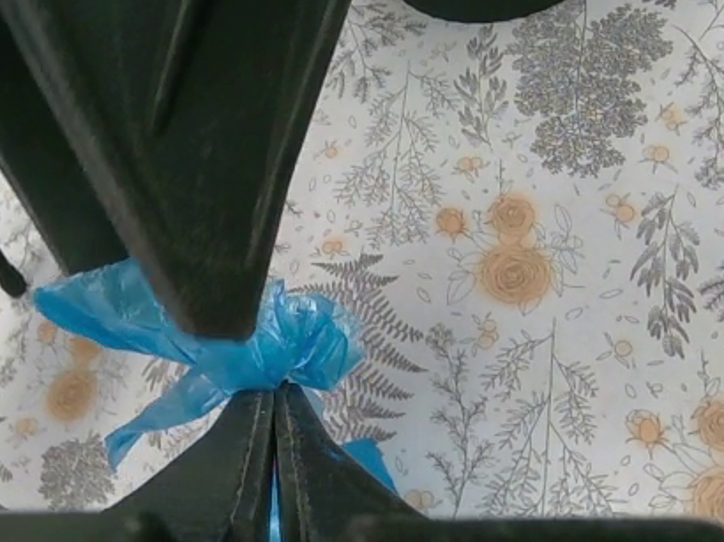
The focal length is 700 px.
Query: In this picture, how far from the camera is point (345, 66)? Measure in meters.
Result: Approx. 0.55 meters
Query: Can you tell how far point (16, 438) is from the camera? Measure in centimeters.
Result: Approx. 46 centimeters
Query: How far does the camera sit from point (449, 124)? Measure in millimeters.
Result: Approx. 508 millimeters
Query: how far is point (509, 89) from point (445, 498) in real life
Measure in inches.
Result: Approx. 11 inches
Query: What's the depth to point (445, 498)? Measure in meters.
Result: Approx. 0.40 meters
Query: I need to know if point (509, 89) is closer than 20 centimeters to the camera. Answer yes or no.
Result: No
